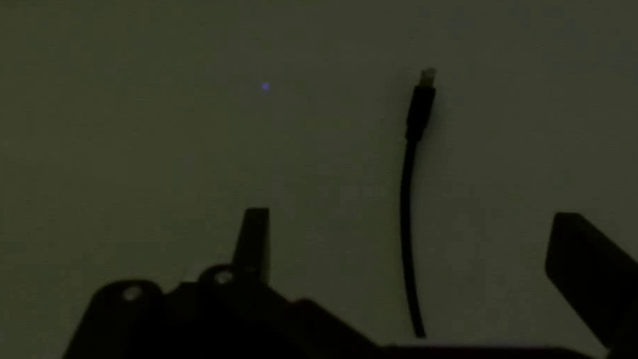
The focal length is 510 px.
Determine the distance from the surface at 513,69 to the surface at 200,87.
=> 12 cm
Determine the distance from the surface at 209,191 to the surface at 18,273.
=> 8 cm
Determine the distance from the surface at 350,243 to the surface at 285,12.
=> 9 cm
